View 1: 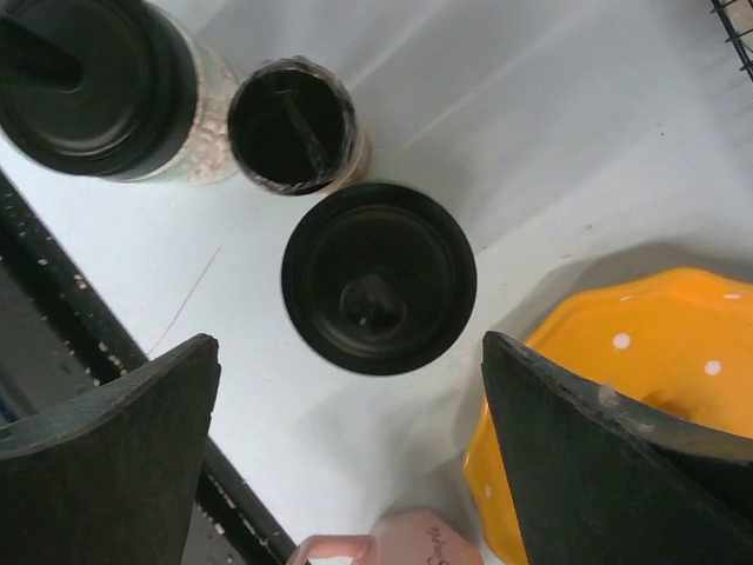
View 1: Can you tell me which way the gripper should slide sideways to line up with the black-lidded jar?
left

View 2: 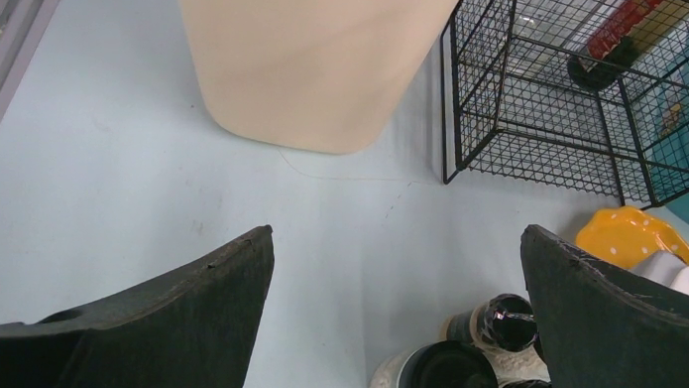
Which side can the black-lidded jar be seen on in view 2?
right

